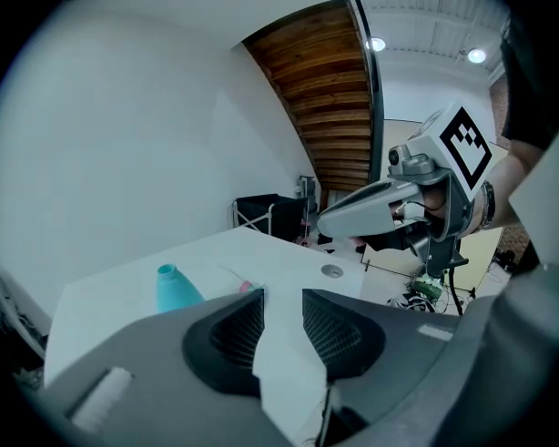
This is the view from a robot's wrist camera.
Give me the range from the camera to the bottle at (x=175, y=287). Use inches. Answer: 5.4
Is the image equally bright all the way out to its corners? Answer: No, the corners of the image are dark.
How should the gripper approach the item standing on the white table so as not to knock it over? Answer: Slowly, with the jaws open around it.
How far into the scene is the spot at (x=389, y=207), counting from the camera? Use inches. Answer: 3.3
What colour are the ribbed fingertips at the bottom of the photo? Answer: Black.
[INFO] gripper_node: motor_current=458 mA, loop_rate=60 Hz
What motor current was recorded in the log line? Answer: The recorded motor current was 458 mA.
The spot at (x=313, y=213) is how far from the camera? Use inches. Answer: 106.3
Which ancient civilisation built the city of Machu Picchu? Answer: Machu Picchu was built by the Inca civilisation.
Is the spot at (x=190, y=247) less than 40 inches away from where the picture was taken? Answer: yes
